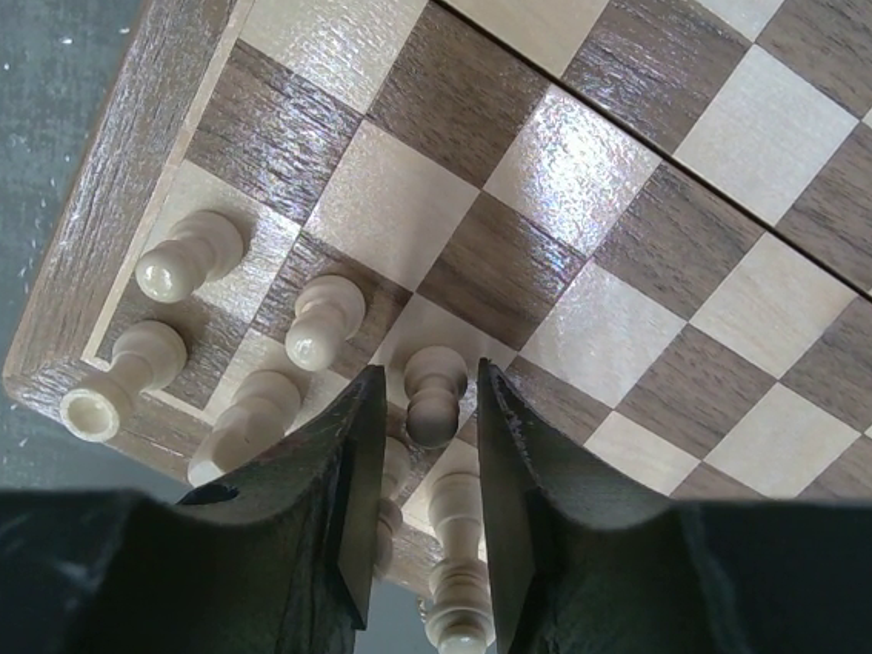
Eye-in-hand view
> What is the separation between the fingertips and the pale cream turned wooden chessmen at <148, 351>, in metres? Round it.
0.07 metres
